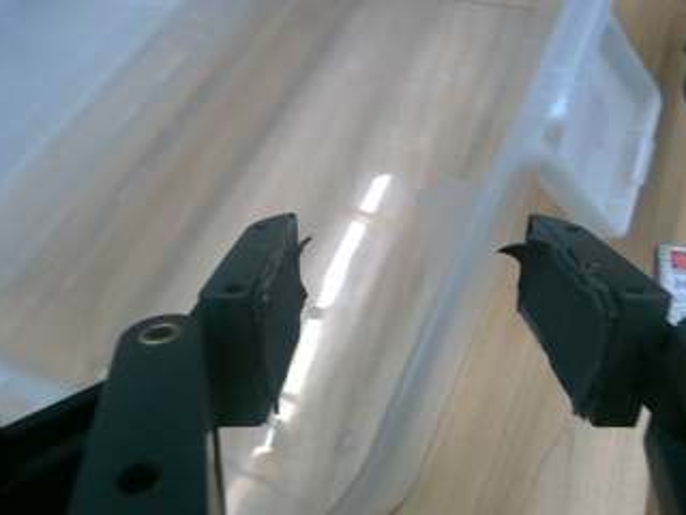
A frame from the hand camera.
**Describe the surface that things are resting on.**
Things are resting on a light brown surface with a wood-grain look.

**Camera-to-box wall at column 459, row 322 range? No need to be exact.**
about 201 millimeters

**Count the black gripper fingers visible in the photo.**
There are two black gripper fingers.

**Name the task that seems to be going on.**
Gripping the side of a plastic container

**Are the camera and the point at column 569, row 97 more than 270 millimeters apart?**
no

**From the camera's point of view, is the point at column 459, row 78 or the point at column 331, row 327 farther away?**
the point at column 459, row 78

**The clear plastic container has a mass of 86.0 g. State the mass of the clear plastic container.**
The clear plastic container has a mass of 86.0 g.

**What is the depth value of the point at column 472, row 331? No need to be exact.**
about 198 millimeters

